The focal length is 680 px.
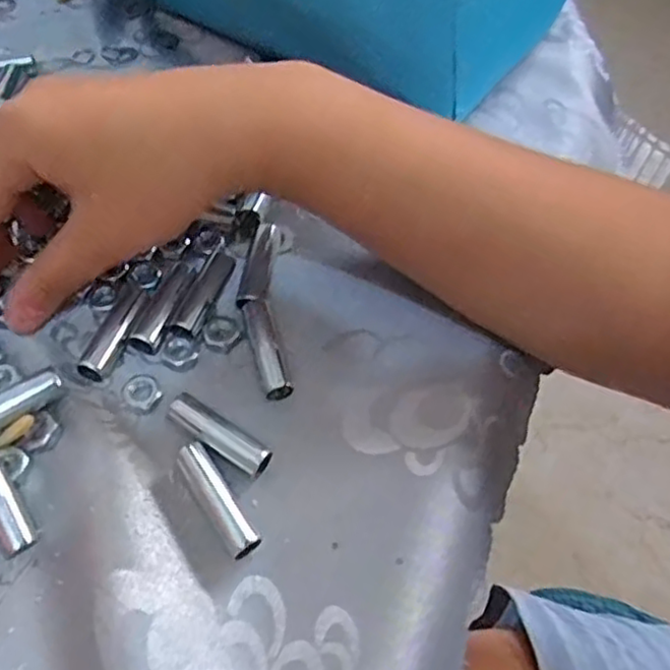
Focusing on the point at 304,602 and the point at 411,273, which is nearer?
the point at 304,602

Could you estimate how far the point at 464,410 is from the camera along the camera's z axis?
26.0 cm

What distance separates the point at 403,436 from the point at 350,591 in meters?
0.055

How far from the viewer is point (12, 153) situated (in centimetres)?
21.1

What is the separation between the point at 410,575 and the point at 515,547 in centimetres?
87.0

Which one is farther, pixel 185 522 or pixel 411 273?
pixel 411 273

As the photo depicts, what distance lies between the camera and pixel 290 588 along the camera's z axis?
225 mm

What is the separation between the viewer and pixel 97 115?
0.214 metres

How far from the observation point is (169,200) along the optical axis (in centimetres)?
22.6

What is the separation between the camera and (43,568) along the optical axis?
220 millimetres

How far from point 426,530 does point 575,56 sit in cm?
28.9

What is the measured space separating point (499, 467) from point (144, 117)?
0.181m

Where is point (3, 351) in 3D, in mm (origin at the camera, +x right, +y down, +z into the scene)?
(-125, 6, 254)

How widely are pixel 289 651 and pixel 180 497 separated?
58 mm

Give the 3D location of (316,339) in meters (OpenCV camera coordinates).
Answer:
(-0.008, 0.001, 0.272)

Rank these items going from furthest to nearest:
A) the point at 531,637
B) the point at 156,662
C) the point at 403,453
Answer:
the point at 531,637
the point at 403,453
the point at 156,662

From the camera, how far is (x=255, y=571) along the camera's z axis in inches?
8.88

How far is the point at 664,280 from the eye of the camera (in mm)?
250

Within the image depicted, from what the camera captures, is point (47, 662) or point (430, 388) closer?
point (47, 662)

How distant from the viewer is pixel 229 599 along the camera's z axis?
221mm

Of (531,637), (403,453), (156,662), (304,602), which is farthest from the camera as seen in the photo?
(531,637)

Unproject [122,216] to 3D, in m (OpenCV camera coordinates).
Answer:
(-0.072, -0.041, 0.225)

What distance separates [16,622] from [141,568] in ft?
0.130
